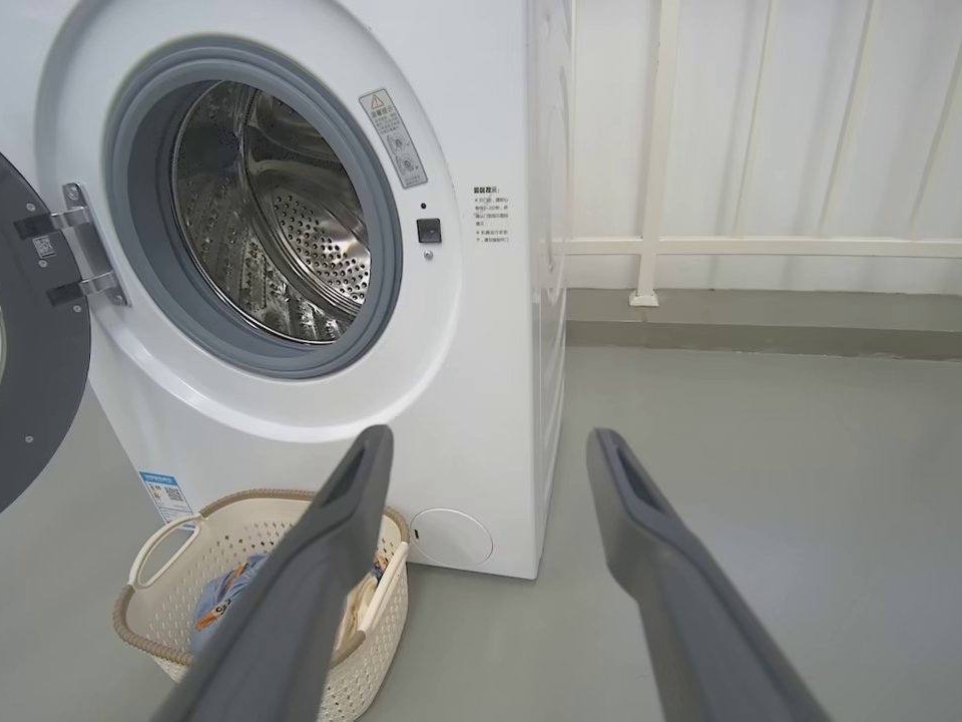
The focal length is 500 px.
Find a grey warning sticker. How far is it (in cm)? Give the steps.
Location: (379, 106)
Edges: (372, 93), (418, 185)
Size in the image = √((418 - 372)² + (185 - 93)²) = 103 px
True size ≈ 8.0 cm
Depth = focal length · true size / size in the image = 500 · 8.0 / 103 = 38.8 cm
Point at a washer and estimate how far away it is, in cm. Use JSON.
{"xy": [187, 131], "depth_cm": 52.4}
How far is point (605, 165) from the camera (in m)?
1.125
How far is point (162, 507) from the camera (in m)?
0.717
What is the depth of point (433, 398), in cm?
50.4
